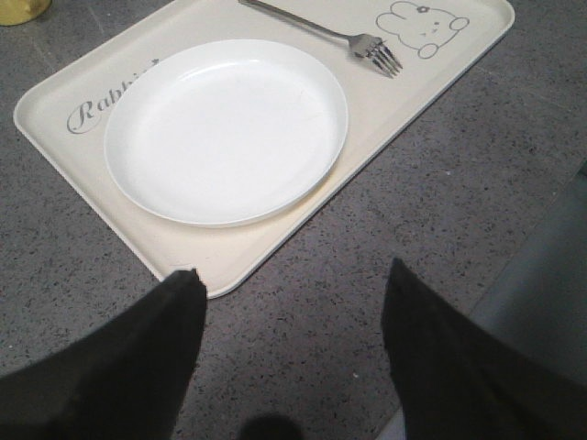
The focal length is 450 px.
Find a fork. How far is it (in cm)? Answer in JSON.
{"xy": [368, 46], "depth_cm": 38.3}
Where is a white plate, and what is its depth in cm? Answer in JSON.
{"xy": [231, 128], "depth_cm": 35.9}
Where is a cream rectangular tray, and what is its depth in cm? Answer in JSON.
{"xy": [441, 36], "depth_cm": 40.1}
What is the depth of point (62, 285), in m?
0.301
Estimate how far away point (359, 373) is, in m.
0.255
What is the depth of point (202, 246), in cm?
30.6
